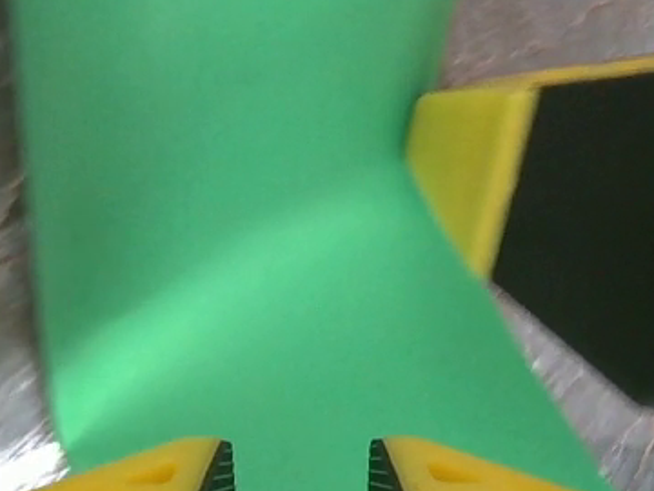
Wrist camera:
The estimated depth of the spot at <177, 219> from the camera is 5 inches.
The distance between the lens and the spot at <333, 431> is 6 inches.
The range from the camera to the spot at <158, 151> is 5 inches.
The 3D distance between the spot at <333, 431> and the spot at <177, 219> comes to 2 inches.
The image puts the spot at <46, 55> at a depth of 4 inches.
